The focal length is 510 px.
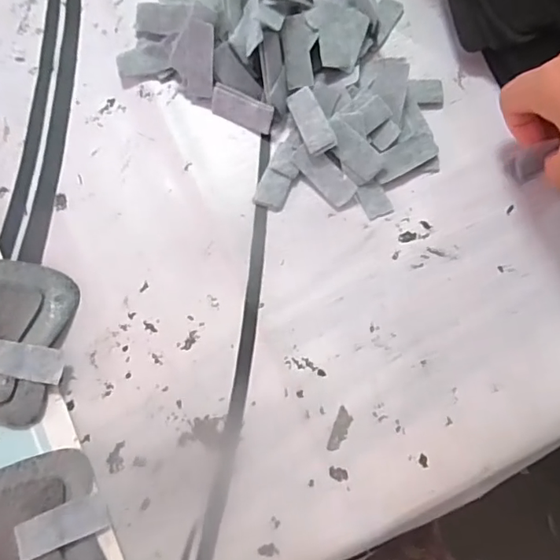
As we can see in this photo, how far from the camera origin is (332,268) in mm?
322

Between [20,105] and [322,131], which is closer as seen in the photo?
[322,131]

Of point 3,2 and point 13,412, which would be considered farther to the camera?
point 3,2

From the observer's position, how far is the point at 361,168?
13.13 inches

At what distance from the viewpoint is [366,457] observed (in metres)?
0.285

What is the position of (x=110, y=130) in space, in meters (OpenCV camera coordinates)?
(-0.118, -0.105, 0.359)

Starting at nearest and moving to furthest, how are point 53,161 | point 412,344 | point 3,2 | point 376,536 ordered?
point 376,536, point 412,344, point 53,161, point 3,2

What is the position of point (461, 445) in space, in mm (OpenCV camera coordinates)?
(101, 92, 286)

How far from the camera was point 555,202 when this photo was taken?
0.330 metres

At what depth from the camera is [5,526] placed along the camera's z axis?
0.268m

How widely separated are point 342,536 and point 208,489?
0.076 m

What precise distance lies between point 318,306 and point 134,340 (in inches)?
4.47

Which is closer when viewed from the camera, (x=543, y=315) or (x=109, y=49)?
(x=543, y=315)

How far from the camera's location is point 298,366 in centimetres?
30.2

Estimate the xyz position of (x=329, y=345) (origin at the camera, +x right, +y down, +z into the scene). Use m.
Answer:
(0.030, 0.039, 0.306)

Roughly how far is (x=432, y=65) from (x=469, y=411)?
243 millimetres

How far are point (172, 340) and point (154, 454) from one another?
0.065 meters

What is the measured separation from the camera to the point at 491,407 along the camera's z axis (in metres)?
0.293

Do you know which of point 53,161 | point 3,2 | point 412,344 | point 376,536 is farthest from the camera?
point 3,2

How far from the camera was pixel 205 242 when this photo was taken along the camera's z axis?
33.0 centimetres

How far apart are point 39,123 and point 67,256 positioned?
10.6cm

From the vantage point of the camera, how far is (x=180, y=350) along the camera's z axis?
1.011ft

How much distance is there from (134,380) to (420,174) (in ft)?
0.737
